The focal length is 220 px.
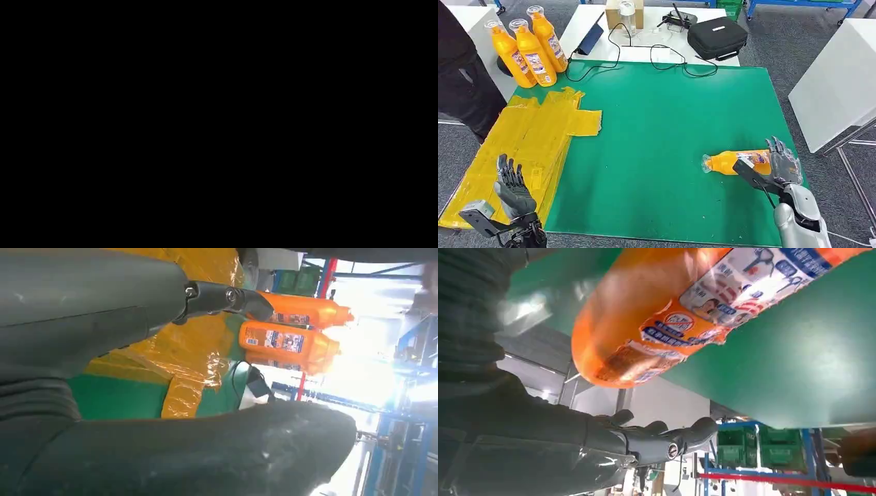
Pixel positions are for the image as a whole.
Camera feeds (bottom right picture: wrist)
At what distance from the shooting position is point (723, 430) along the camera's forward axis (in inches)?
116.75

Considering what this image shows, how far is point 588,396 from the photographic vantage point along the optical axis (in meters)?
1.378
